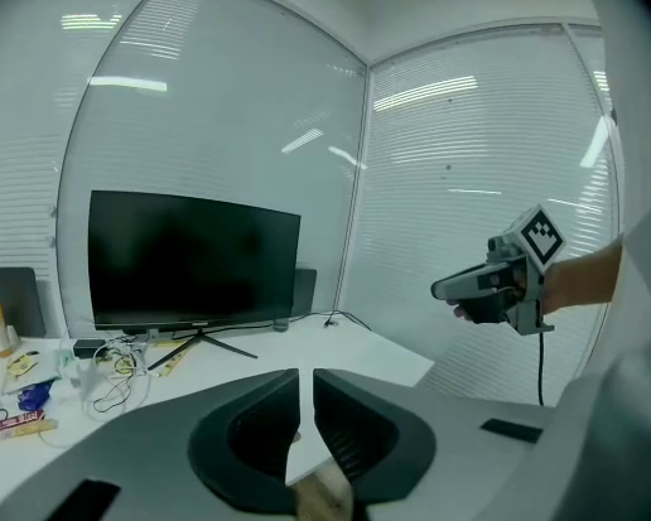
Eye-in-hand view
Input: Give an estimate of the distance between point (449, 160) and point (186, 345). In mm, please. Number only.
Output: 1233
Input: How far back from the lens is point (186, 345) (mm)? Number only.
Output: 476
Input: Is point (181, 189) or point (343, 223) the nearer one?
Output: point (181, 189)
